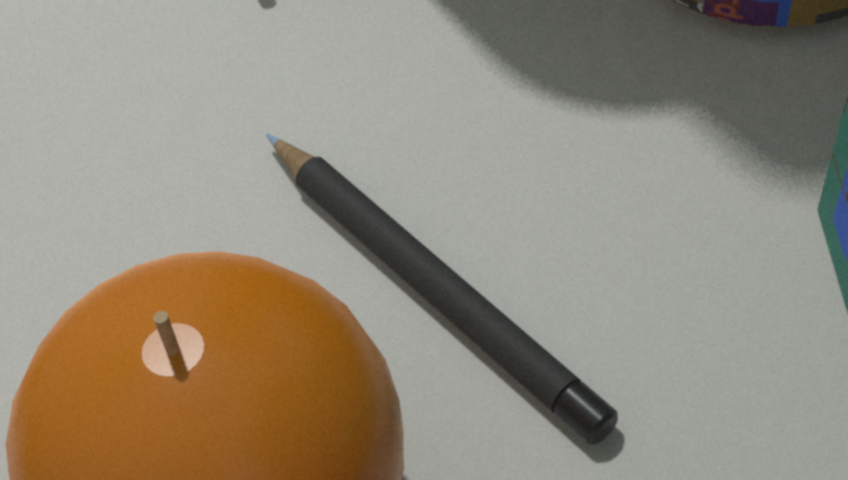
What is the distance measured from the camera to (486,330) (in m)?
0.31

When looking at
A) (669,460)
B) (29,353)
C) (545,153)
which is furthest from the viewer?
(545,153)

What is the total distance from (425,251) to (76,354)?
0.10 metres

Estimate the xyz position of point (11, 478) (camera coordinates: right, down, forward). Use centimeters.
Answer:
(-7.5, 4.3, 25.3)

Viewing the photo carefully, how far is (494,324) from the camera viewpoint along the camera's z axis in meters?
0.31

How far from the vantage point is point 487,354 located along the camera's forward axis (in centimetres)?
31.7

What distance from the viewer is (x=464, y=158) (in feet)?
1.17

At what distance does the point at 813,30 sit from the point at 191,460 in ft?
0.73

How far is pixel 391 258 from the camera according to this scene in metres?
0.33

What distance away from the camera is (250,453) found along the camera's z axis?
0.776ft

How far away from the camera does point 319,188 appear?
34.3 cm

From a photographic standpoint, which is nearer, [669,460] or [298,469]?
[298,469]

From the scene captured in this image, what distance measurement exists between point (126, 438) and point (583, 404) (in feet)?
0.35

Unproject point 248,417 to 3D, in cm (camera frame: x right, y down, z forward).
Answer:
(-3.0, 3.0, 23.8)

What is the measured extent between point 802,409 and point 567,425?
0.05m

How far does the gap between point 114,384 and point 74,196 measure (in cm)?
12.7

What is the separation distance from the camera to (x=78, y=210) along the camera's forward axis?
35.4 cm

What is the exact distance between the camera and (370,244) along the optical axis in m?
0.33

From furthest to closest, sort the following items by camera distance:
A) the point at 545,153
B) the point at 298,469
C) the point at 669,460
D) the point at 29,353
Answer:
the point at 545,153
the point at 29,353
the point at 669,460
the point at 298,469

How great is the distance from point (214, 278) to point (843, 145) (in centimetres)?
14.7

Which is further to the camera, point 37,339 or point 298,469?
point 37,339

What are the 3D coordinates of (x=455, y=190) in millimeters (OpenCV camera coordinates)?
(8, -12, 351)
